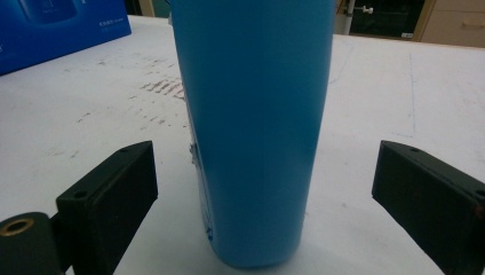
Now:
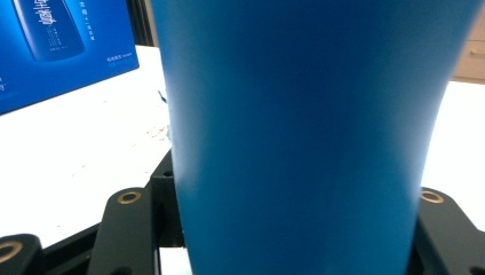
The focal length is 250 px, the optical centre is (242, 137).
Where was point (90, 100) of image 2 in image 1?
[87, 62]
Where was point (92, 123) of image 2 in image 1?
[91, 81]
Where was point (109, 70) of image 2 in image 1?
[101, 35]
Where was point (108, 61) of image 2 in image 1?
[100, 25]
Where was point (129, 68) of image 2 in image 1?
[122, 33]
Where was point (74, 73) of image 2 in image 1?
[69, 37]
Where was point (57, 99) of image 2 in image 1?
[54, 62]
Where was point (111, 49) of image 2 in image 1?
[103, 14]
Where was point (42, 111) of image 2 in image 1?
[41, 73]
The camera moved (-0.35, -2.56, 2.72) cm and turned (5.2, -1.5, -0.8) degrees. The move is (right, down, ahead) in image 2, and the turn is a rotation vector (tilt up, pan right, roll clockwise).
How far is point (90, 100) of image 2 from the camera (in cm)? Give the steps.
Same point in image 1: (87, 62)
Lens distortion: small
Without the rotation = (87, 62) rotated by (-5.2, 1.5, 0.8) degrees = (100, 85)
Parallax in y = 85 - 100 = -15 px
Pixels from centre = 85 - 137 = -52 px
Depth = (focal length * move down - pixels from centre * move ahead) / parallax = (250 * (-2.56) - (-52) * 2.72) / (-15) = (-640 - (-141.44)) / (-15) = -498.56 / (-15) = 33.2 cm
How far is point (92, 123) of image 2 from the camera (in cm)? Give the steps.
Same point in image 1: (91, 81)
Lens distortion: small
Without the rotation = (91, 81) rotated by (-5.2, 1.5, 0.8) degrees = (103, 103)
Parallax in y = 103 - 123 = -20 px
Pixels from centre = 103 - 137 = -34 px
Depth = (focal length * move down - pixels from centre * move ahead) / parallax = (250 * (-2.56) - (-34) * 2.72) / (-20) = (-640 - (-92.48)) / (-20) = -547.52 / (-20) = 27.4 cm
